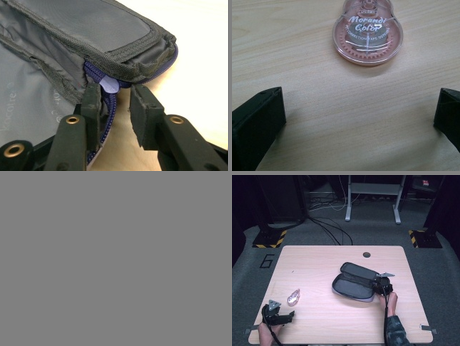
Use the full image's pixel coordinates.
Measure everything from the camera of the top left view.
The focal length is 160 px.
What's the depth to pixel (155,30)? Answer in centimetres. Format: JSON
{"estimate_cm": 12.0}

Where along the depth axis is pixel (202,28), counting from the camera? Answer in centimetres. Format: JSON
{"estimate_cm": 18.3}

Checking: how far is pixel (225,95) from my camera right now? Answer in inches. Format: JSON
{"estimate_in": 5.8}

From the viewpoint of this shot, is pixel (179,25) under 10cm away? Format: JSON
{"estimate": false}

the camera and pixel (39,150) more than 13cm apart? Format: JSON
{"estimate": false}

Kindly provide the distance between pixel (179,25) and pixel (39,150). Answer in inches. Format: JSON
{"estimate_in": 7.4}

